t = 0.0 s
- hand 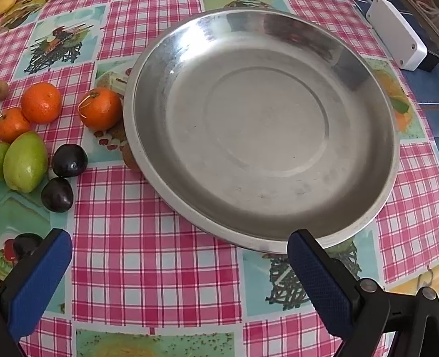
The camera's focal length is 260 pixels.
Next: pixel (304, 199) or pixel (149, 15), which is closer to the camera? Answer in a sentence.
In this photo, of pixel (304, 199) and pixel (149, 15), the one closer to the camera is pixel (304, 199).
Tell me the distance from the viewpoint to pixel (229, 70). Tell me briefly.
The distance between the lens and pixel (229, 70) is 22.8 cm.
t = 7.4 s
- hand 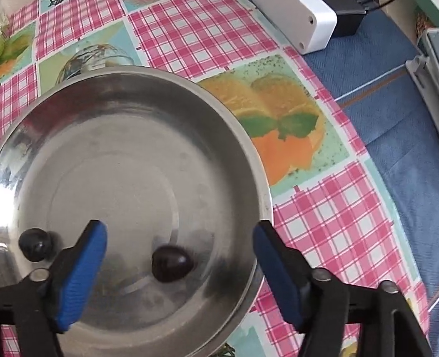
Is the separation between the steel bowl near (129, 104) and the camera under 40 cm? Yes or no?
yes
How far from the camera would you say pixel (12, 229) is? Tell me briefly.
The image puts pixel (12, 229) at a depth of 16.5 cm.
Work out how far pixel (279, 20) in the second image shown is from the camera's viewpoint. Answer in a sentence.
The image puts pixel (279, 20) in the second image shown at a depth of 21.6 cm.
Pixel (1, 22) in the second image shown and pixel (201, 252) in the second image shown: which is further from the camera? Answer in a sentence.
Measured from the camera, the farther of pixel (1, 22) in the second image shown and pixel (201, 252) in the second image shown is pixel (1, 22) in the second image shown.
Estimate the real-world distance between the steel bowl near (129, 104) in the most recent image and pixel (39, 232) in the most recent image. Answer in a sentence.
The segment joining the steel bowl near (129, 104) in the most recent image and pixel (39, 232) in the most recent image has a length of 12.6 cm.
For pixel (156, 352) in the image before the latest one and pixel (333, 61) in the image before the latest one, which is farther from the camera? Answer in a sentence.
As for pixel (156, 352) in the image before the latest one and pixel (333, 61) in the image before the latest one, the farther away is pixel (333, 61) in the image before the latest one.
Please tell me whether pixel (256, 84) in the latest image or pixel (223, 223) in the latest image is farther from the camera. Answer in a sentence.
Of pixel (256, 84) in the latest image and pixel (223, 223) in the latest image, the one farther from the camera is pixel (256, 84) in the latest image.
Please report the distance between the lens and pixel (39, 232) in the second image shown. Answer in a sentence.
Pixel (39, 232) in the second image shown lies at roughly 15.7 cm from the camera.
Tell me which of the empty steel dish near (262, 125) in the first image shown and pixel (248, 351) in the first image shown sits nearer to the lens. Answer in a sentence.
Between the empty steel dish near (262, 125) in the first image shown and pixel (248, 351) in the first image shown, the lens is nearest to pixel (248, 351) in the first image shown.
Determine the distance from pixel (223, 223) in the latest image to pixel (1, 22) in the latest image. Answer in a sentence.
Pixel (223, 223) in the latest image and pixel (1, 22) in the latest image are 38.9 cm apart.
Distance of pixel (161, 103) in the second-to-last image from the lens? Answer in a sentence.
Pixel (161, 103) in the second-to-last image lies at roughly 20.2 cm from the camera.
